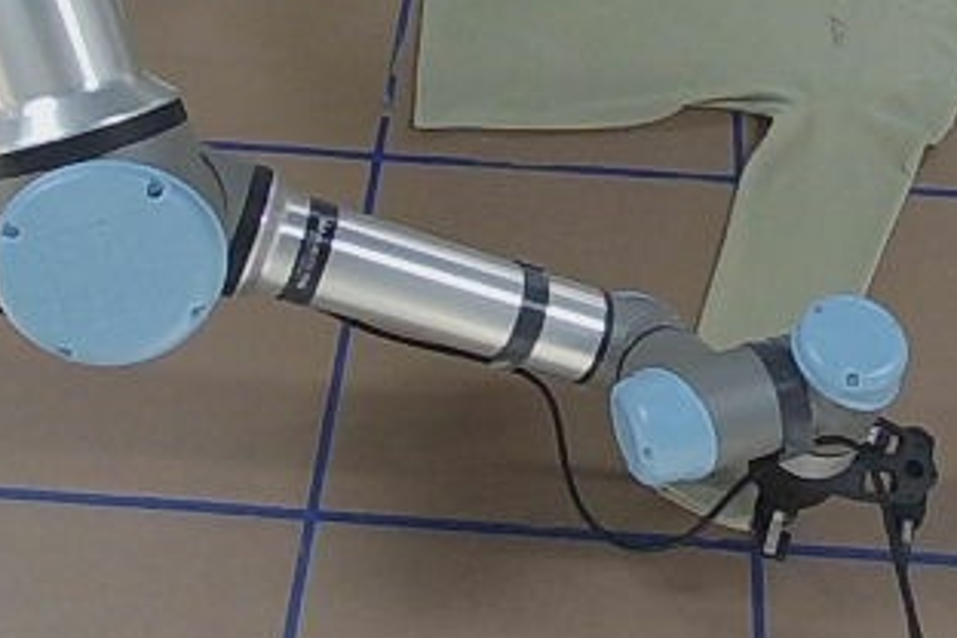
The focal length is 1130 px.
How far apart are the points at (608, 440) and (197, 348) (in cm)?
41.3
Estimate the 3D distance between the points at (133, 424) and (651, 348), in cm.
54.0
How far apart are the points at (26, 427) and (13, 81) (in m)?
0.587
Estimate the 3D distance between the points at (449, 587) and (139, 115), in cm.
55.8
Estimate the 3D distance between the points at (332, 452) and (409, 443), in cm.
7.2
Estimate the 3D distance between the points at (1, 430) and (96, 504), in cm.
12.5
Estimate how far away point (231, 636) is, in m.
0.959
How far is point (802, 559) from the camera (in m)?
1.000
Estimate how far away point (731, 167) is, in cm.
124.8
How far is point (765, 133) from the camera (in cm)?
125.6
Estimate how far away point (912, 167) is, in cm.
123.9
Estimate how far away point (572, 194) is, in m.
1.224
